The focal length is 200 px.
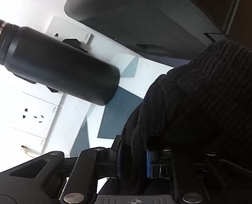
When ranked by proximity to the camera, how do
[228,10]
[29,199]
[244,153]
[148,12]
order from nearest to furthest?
[29,199], [244,153], [228,10], [148,12]

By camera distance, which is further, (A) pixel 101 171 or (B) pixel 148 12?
(B) pixel 148 12

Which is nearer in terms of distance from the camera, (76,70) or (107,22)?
(107,22)

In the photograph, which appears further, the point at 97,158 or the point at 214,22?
the point at 214,22

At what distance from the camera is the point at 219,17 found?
125mm

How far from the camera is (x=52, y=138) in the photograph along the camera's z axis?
441mm

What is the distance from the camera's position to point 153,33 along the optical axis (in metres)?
0.225

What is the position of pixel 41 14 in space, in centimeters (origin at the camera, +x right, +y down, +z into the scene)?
(-16.9, -17.0, 34.5)

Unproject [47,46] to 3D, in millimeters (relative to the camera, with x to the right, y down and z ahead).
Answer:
(-124, -86, 292)

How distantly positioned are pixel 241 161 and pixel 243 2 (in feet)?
0.411

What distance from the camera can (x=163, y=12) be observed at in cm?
15.6

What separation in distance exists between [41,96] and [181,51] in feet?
0.988

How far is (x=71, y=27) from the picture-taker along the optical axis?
0.377 m

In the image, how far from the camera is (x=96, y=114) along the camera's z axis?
1.300ft

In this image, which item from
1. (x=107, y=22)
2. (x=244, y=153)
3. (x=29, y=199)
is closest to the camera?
(x=29, y=199)

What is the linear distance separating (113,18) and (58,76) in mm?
137

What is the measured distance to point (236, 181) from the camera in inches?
2.47

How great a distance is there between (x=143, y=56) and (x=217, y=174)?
286 mm

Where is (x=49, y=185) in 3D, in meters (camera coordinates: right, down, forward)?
(-0.029, 0.031, 0.067)

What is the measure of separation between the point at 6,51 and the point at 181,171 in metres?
0.303

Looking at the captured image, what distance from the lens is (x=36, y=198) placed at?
0.182 ft

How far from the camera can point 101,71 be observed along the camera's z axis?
34.4cm

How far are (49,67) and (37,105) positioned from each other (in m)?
0.134
